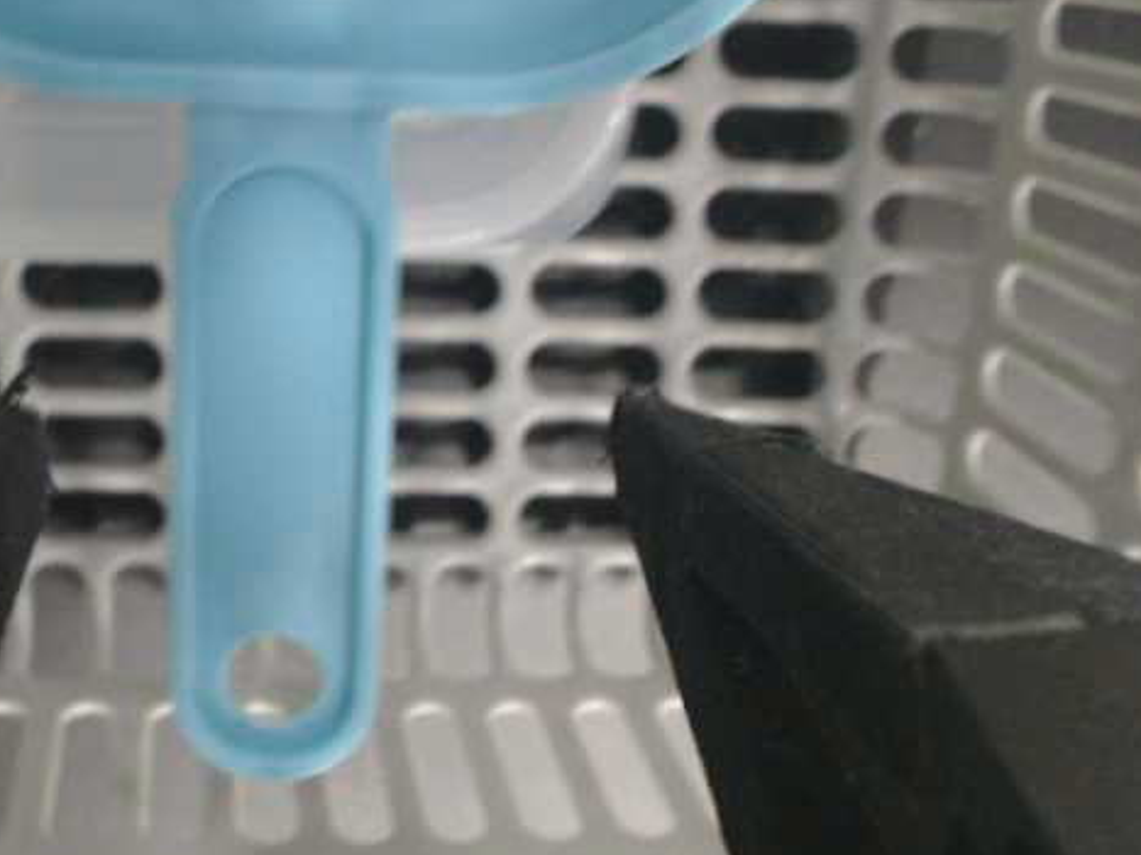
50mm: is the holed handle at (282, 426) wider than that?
no
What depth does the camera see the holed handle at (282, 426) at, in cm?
Around 17.7cm.
